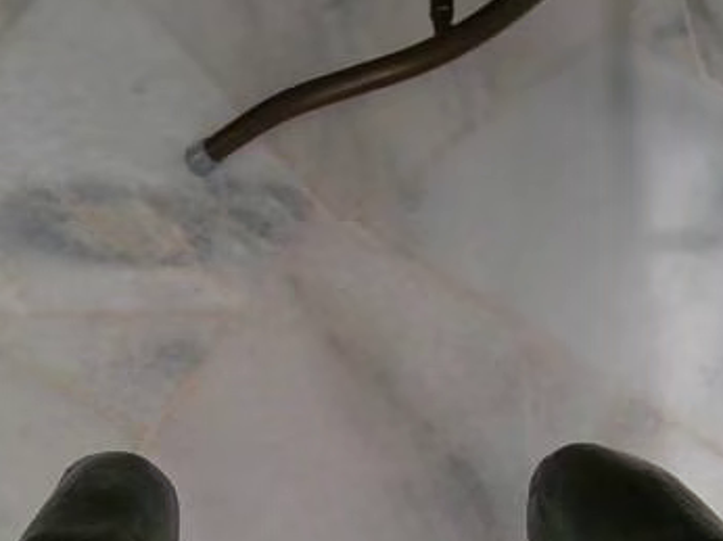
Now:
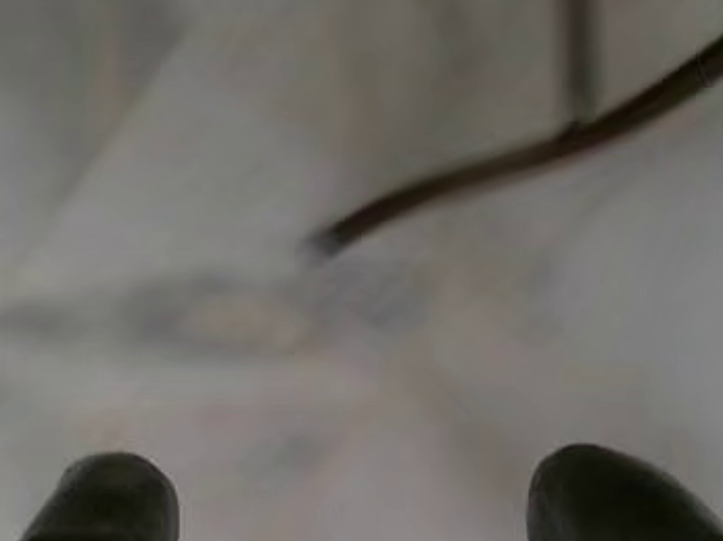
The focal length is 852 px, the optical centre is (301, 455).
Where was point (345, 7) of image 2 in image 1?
out of view
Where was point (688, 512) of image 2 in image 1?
on the gripper
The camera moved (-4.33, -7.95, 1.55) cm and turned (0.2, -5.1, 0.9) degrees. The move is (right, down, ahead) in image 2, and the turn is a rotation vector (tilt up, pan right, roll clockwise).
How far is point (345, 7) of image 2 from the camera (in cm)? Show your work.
Same point in image 1: out of view, so can't triangulate
Depth ≈ 81.6 cm
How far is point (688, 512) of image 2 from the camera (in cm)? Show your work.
Same point in image 1: it moves with the camera, so can't triangulate
Depth ≈ 8.2 cm
